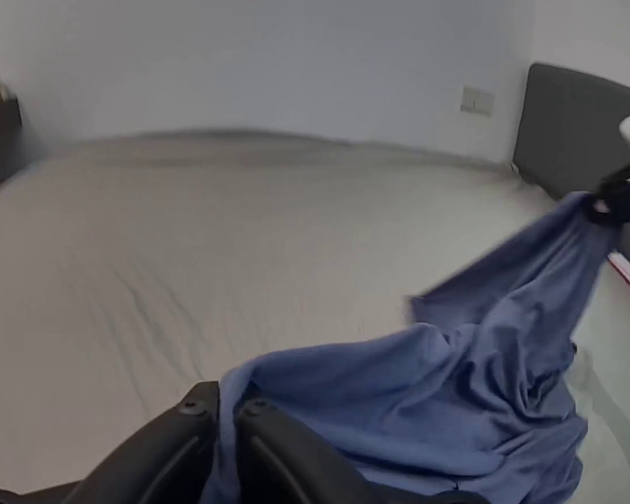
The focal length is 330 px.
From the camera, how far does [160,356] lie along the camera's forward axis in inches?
13.73

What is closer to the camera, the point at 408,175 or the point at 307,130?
the point at 408,175

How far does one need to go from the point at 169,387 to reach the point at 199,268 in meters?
0.23

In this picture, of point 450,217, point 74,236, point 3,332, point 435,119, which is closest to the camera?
point 3,332

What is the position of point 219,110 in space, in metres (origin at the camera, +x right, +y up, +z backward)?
(-0.333, 0.531, -1.101)

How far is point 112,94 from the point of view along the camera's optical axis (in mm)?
968

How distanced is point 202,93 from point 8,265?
90.7cm

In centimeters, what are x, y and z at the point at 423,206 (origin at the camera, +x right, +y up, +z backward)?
(28.6, 11.4, -83.2)

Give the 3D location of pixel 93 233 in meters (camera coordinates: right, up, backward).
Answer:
(-0.435, 0.037, -0.542)

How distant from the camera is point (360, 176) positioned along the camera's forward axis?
0.95 metres

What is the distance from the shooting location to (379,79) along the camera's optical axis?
45.19 inches

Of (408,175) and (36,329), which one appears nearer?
(36,329)

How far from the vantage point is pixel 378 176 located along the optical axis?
973 mm

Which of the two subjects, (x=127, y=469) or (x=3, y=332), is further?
(x=3, y=332)

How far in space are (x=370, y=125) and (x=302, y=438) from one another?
4.295ft

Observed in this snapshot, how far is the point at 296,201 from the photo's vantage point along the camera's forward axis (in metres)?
0.76

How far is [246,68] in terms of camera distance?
1039mm

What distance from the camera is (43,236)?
506mm

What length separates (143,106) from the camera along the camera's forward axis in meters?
1.03

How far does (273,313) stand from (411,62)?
116.0 centimetres

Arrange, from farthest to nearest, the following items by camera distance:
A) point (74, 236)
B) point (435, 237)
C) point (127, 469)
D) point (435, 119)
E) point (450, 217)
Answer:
1. point (435, 119)
2. point (450, 217)
3. point (435, 237)
4. point (74, 236)
5. point (127, 469)

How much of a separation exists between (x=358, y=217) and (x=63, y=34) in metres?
1.25

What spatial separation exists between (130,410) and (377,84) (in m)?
1.28
